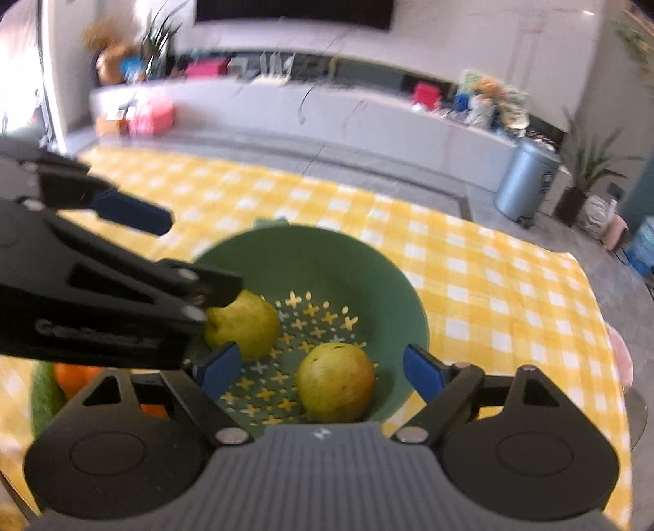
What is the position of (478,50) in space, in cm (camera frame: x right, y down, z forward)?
(83.9, -120.7, 115.7)

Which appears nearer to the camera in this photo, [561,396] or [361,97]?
[561,396]

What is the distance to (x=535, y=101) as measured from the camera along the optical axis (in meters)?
1.23

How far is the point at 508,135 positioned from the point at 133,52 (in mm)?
2596

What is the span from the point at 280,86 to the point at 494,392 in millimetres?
1701

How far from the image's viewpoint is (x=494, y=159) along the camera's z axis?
52.79 inches

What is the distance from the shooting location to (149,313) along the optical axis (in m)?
0.08

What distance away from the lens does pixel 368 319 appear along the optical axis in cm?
28.6

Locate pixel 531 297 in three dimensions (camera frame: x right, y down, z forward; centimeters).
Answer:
(29.8, 3.3, 36.3)

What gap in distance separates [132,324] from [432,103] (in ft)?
5.70

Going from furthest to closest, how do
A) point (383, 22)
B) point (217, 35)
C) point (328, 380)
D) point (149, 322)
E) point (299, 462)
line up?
point (217, 35)
point (383, 22)
point (328, 380)
point (149, 322)
point (299, 462)

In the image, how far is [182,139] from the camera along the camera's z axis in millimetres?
1539

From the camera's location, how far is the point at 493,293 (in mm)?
360

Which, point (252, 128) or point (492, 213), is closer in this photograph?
point (492, 213)

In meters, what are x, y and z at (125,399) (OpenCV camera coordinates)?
(-0.050, 0.032, 0.062)

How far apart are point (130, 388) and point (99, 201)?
10.4 centimetres

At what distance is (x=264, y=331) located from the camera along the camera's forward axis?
0.24 m

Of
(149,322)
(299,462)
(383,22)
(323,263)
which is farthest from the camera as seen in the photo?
(383,22)

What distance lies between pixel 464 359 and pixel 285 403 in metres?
0.19

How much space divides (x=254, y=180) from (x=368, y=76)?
1476 millimetres

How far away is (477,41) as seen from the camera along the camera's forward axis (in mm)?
1121

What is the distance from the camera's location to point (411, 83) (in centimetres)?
145.3

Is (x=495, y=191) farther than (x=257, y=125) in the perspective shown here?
No
